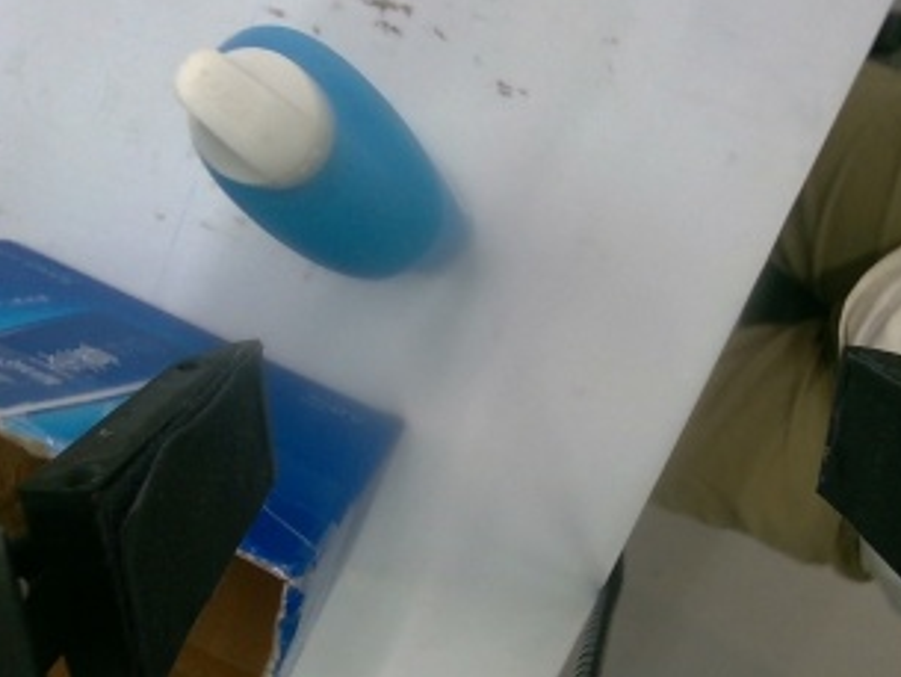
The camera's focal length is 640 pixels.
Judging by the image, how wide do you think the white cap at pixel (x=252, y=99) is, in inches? 1.3 in
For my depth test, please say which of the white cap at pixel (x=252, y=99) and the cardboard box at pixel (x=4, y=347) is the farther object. The cardboard box
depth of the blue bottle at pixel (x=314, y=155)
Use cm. 16.1 cm
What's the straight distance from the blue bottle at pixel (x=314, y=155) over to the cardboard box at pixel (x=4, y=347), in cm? 16.3 cm
